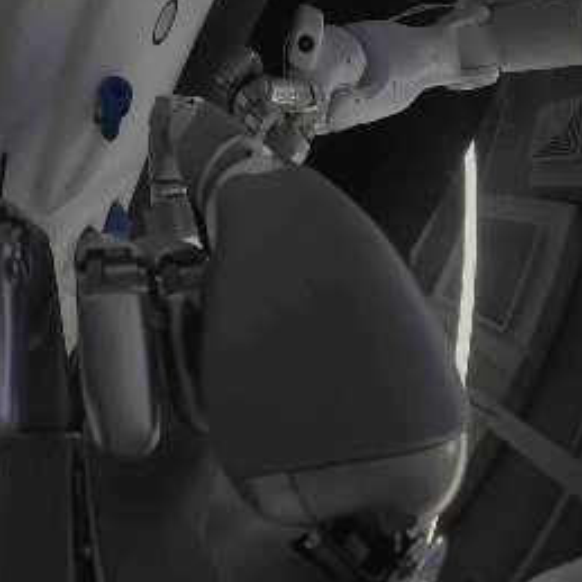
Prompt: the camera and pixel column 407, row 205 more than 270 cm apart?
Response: no

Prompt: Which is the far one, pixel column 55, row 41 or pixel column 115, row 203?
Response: pixel column 115, row 203

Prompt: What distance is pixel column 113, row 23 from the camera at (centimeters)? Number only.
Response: 7.4

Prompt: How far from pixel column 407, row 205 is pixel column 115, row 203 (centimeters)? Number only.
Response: 117.4

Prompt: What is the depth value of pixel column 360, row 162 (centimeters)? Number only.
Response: 103.5

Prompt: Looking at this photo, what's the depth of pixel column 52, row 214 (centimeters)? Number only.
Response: 10.7

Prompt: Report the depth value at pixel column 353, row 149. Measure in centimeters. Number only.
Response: 101.9

